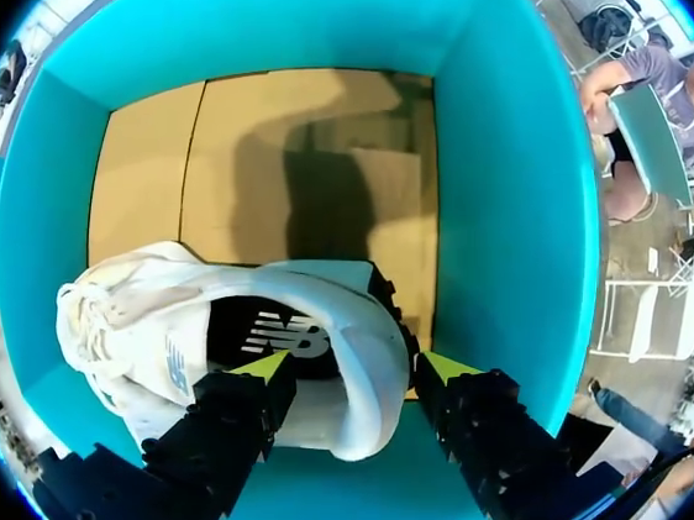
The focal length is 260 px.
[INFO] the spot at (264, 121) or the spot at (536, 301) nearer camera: spot at (536, 301)
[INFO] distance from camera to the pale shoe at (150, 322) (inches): 3.3
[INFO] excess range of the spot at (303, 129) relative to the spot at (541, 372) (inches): 4.3
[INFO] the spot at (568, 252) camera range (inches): 2.6
